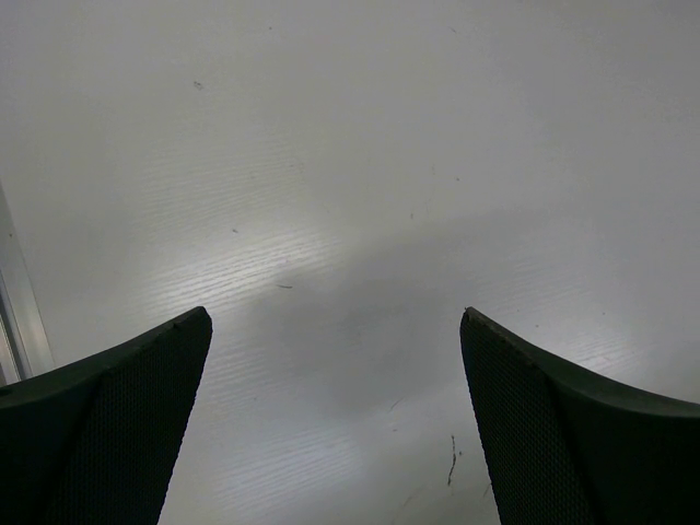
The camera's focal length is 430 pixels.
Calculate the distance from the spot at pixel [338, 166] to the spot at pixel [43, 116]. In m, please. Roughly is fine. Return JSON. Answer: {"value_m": 0.21}
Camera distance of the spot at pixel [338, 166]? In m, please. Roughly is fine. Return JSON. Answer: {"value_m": 0.33}
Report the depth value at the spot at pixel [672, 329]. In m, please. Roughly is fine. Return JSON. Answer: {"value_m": 0.38}
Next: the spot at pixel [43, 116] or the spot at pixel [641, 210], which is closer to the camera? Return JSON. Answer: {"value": "spot at pixel [43, 116]"}
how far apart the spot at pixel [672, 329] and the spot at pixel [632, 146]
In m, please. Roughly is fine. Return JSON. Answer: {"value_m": 0.17}
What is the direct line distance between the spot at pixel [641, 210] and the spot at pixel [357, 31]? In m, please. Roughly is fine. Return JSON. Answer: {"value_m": 0.29}
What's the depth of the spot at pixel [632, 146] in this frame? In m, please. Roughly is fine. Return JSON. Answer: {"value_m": 0.38}
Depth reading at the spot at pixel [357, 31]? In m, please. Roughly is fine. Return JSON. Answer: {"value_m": 0.34}
